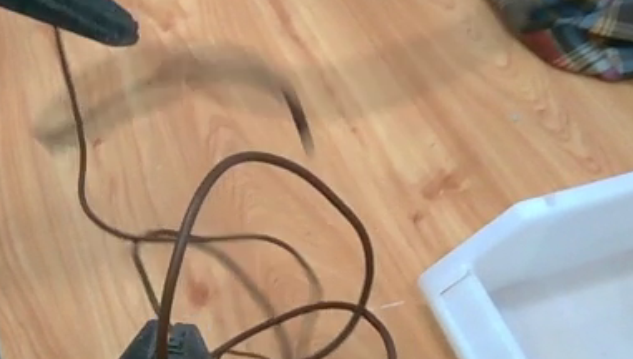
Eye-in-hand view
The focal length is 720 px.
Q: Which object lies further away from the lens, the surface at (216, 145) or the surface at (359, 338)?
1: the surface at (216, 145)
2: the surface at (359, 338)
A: 1: the surface at (216, 145)
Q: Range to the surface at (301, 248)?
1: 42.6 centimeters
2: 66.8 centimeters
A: 1: 42.6 centimeters
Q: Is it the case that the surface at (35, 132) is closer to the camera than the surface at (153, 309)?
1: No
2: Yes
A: 1: No
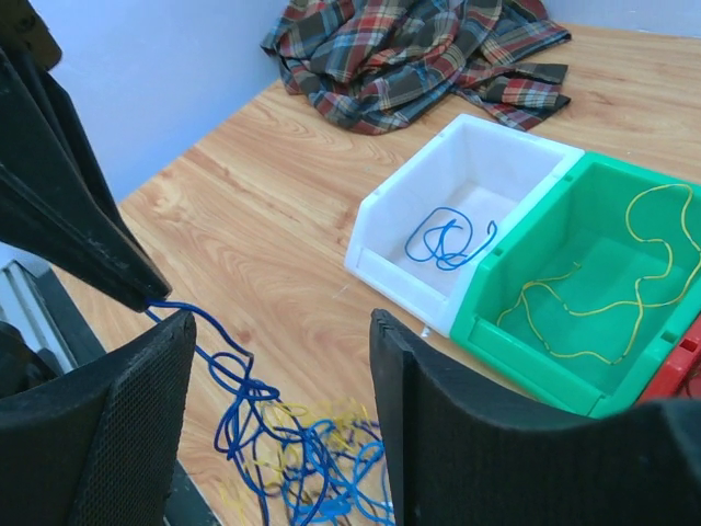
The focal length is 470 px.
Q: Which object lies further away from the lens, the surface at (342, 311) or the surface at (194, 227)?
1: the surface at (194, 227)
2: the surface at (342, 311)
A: 1: the surface at (194, 227)
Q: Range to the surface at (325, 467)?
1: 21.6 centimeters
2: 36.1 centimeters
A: 2: 36.1 centimeters
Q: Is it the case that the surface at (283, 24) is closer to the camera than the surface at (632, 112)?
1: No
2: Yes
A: 1: No
